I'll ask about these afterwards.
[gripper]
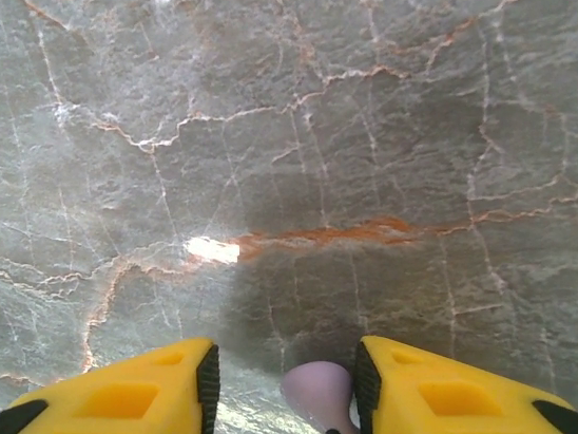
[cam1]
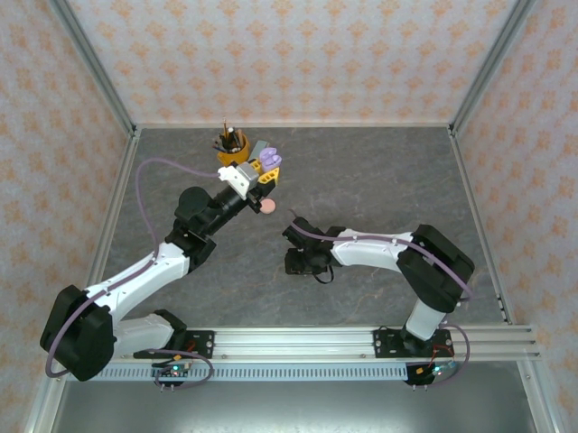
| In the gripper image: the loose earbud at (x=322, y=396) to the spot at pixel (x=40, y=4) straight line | 111 millimeters |
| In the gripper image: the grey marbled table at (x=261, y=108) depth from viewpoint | 86 millimeters |
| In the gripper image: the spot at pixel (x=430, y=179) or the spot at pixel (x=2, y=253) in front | the spot at pixel (x=430, y=179) |
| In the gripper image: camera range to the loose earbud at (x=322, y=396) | 89 millimeters |
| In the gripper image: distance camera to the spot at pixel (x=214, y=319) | 104 millimeters |
